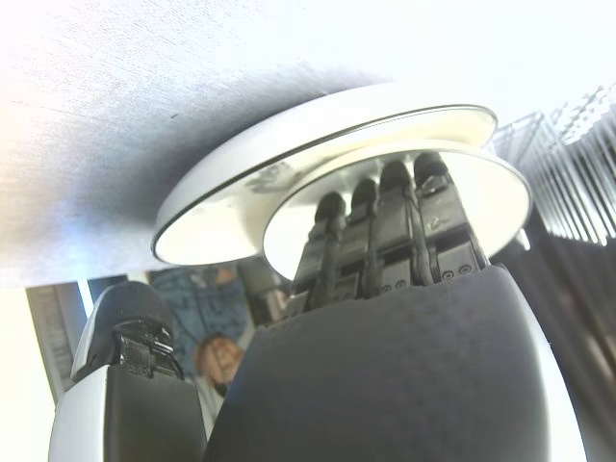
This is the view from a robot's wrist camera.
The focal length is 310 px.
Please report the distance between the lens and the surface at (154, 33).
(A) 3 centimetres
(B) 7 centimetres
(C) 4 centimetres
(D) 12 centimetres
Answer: B
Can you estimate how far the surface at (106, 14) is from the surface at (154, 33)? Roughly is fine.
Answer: 1 centimetre
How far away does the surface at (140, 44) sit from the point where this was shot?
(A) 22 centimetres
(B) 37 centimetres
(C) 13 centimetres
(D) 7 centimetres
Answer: D
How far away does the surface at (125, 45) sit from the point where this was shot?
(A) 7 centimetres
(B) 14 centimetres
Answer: A
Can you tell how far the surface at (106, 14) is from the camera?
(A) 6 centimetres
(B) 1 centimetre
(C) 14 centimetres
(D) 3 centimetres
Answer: A
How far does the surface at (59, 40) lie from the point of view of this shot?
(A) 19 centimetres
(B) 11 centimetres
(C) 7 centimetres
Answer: C
